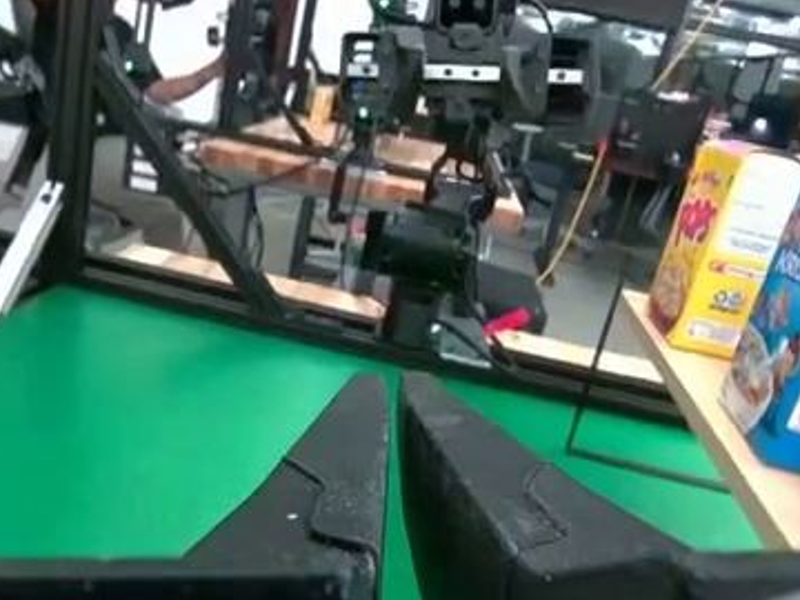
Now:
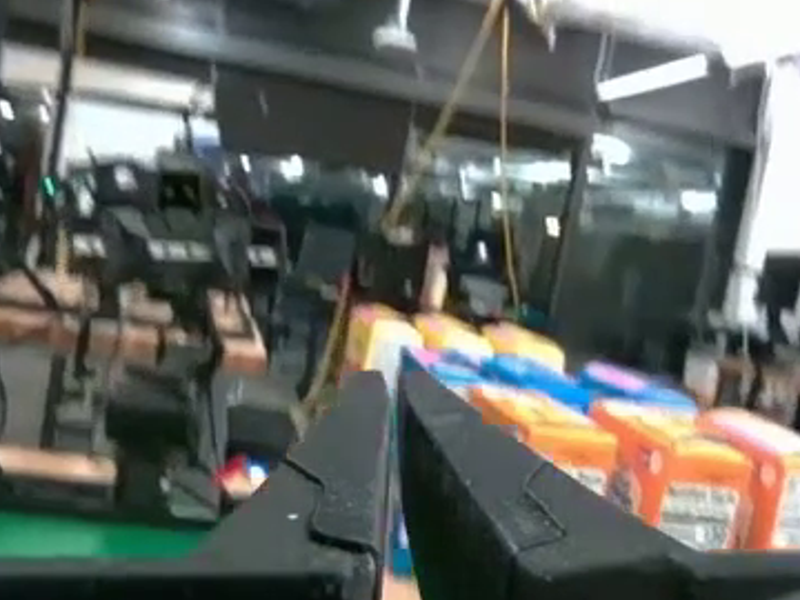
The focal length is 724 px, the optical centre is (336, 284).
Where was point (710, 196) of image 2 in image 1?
out of view
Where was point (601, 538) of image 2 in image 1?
on the gripper
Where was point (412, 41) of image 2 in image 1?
out of view
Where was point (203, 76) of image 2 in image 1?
out of view
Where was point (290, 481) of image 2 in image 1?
on the gripper
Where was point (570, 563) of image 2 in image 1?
on the gripper
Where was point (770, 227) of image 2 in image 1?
out of view
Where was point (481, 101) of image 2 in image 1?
out of view
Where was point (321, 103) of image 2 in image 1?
out of view
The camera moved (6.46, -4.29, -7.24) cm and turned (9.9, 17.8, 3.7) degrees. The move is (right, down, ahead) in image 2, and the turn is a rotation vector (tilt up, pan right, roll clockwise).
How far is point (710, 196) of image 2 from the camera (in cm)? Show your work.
In image 1: out of view, so can't triangulate
Depth by eye ≈ 421.0 cm
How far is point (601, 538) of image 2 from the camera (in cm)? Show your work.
In image 1: it moves with the camera, so can't triangulate
Depth by eye ≈ 6.0 cm
